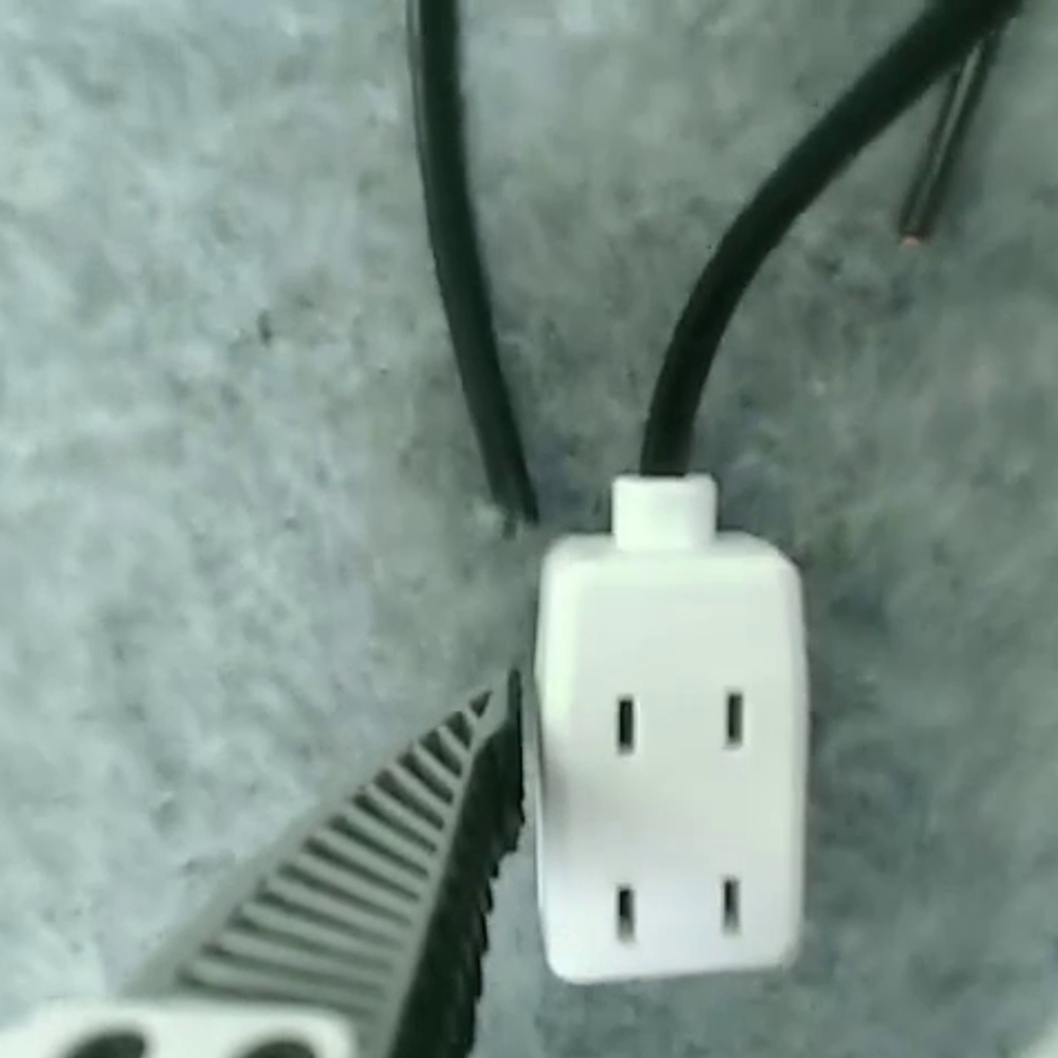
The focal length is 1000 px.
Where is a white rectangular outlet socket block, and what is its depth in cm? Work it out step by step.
Position in the image: (672, 656)
Edges: (672, 481), (672, 974)
Apparent size = 974 - 481 = 493 px
Actual size ≈ 5.4 cm
Depth = focal length × actual size / apparent size = 1000 × 5.4 / 493 = 11.0 cm
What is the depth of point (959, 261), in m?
0.114
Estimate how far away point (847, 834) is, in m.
0.136
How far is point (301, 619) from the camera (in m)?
0.122
